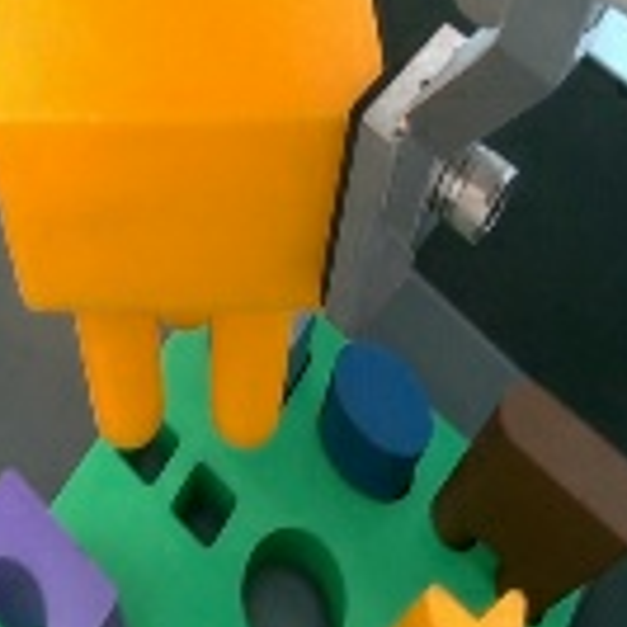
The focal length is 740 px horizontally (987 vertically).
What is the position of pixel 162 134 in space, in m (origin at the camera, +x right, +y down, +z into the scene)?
(-0.023, -0.021, 0.111)

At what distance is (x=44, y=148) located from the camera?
0.11 meters

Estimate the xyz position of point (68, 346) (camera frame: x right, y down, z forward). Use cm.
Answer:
(-15.7, 1.6, 45.6)

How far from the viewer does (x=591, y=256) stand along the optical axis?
43.7 centimetres

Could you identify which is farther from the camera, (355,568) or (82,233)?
(355,568)

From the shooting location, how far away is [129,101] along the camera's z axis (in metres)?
0.11

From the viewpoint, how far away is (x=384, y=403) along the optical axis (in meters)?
0.36

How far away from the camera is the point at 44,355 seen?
0.45m

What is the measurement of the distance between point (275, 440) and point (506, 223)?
174mm

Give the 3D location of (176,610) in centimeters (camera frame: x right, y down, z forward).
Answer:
(-6.8, 11.1, 36.1)

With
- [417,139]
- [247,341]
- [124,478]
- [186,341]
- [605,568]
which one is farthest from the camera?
[186,341]

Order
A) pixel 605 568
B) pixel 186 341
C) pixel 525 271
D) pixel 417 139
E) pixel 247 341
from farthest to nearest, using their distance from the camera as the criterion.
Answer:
1. pixel 525 271
2. pixel 186 341
3. pixel 605 568
4. pixel 247 341
5. pixel 417 139

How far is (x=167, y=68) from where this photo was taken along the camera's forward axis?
0.11 m

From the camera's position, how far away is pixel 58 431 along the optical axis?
17.11 inches

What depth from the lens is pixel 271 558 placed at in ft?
1.37

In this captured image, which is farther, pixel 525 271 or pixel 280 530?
pixel 525 271

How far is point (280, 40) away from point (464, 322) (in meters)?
0.42

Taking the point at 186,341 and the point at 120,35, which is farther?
the point at 186,341

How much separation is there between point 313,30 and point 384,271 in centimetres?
3.2

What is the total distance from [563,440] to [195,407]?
184 mm

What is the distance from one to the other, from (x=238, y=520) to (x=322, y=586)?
66 mm

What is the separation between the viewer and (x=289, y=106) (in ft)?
0.37
